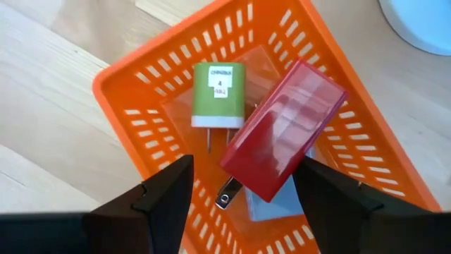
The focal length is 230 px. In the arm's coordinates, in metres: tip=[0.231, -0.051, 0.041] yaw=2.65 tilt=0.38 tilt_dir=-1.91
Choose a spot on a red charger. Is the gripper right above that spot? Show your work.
Red charger: pixel (282, 134)
Going straight down, the gripper lands at: (246, 164)
Error right in the image ≈ 0.013 m
Error up in the image ≈ 0.015 m
Image right, in the arm's axes = (cos(yaw), sin(yaw)) = (cos(2.65), sin(2.65)) = (-0.882, 0.472)
Image up, in the arm's axes = (-sin(yaw), cos(yaw)) = (-0.472, -0.882)
Move = error right * image right + error up * image up = 0.013 * (-0.882, 0.472) + 0.015 * (-0.472, -0.882) = (-0.019, -0.007) m
New position = tip + move = (0.231, -0.051) + (-0.019, -0.007) = (0.212, -0.058) m
Distance to move = sqrt((-0.019)^2 + (-0.007)^2) = 0.02025 m
Lined up (within 0.02 m)? 0.02025 >= 0.02, so no
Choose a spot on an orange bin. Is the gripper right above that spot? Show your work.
Orange bin: pixel (141, 142)
Going straight down, the gripper lands at: (246, 164)
Error right in the image ≈ -0.053 m
Error up in the image ≈ 0.010 m
Image right, in the arm's axes = (cos(yaw), sin(yaw)) = (cos(2.65), sin(2.65)) = (-0.882, 0.472)
Image up, in the arm's axes = (-sin(yaw), cos(yaw)) = (-0.472, -0.882)
Move = error right * image right + error up * image up = -0.053 * (-0.882, 0.472) + 0.010 * (-0.472, -0.882) = (0.042, -0.034) m
New position = tip + move = (0.231, -0.051) + (0.042, -0.034) = (0.273, -0.085) m
Distance to move = sqrt(0.042^2 + (-0.034)^2) = 0.054 m
Lined up (within 0.02 m)? 0.054 >= 0.02, so no
